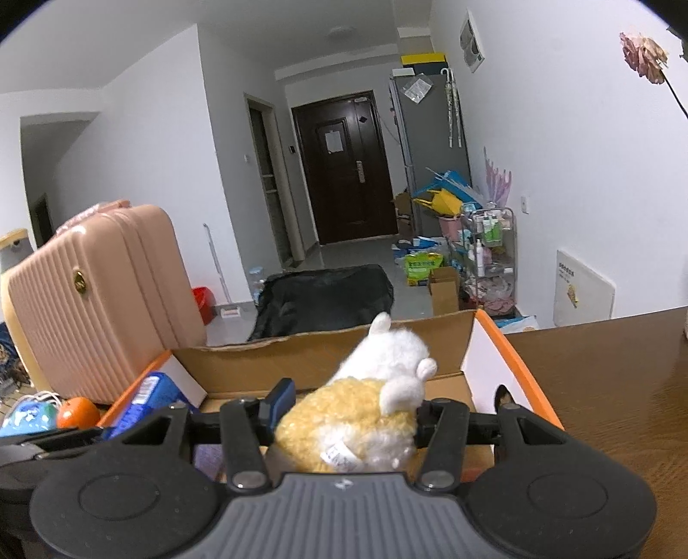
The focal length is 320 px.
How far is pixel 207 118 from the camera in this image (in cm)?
202.7

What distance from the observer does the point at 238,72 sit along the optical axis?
2438 mm

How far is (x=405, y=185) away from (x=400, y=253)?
178.7 centimetres

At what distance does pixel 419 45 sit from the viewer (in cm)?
236.6

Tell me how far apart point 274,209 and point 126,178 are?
1.70m

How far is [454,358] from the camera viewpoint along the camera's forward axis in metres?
0.29

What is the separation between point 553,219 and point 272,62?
3804mm

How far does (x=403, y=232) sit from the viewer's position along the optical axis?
4.12 metres

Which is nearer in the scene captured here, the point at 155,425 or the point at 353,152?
the point at 155,425

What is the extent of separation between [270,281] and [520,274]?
131.6 cm

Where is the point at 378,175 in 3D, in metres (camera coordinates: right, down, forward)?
(0.448, -1.839, 4.071)

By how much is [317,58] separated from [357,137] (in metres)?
1.27

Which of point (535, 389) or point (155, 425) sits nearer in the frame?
point (155, 425)

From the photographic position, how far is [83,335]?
0.27 metres

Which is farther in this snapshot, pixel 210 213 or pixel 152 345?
pixel 210 213

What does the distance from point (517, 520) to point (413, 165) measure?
8.933 ft

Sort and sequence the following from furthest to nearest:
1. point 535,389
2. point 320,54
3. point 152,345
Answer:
1. point 320,54
2. point 152,345
3. point 535,389

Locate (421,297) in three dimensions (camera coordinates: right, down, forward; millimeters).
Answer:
(562, -97, 2314)

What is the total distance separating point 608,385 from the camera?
0.22m

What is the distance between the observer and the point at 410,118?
2.25 meters

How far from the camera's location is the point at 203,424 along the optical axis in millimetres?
90

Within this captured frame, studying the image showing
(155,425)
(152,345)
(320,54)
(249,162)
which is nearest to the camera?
(155,425)

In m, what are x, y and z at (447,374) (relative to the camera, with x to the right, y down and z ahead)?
(0.099, 0.062, 0.295)
